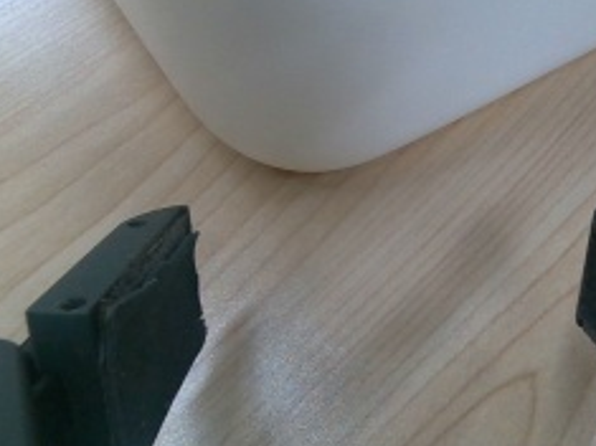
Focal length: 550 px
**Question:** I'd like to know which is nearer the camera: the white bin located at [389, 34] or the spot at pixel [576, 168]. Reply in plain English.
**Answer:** Of the white bin located at [389, 34] and the spot at pixel [576, 168], the lower depth value goes to the white bin located at [389, 34].

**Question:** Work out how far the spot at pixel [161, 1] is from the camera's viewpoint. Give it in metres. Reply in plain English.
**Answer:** The distance between the lens and the spot at pixel [161, 1] is 0.101m.

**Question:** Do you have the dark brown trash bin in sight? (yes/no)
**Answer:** No.

